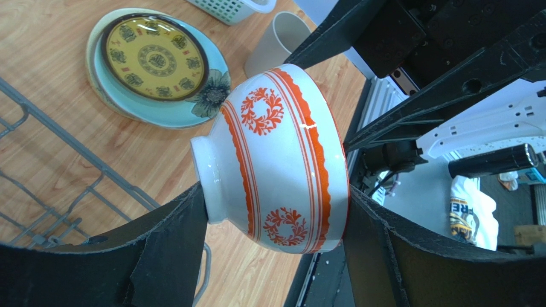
Which is shorter in length in real life, the yellow patterned plate near <153, 57> or the bowl near <275, 160>?
bowl

Which way in the image, up or down, should the robot move the bowl near <275, 160> to put it at the pale teal plate near <212, 102>?
up

i need to know: does the pale teal plate near <212, 102> go farther from the camera or closer to the camera when it's moved to the bowl near <275, 160>?
closer

right or left: where does the bowl near <275, 160> have to go to get to the yellow patterned plate near <153, 57>?
left

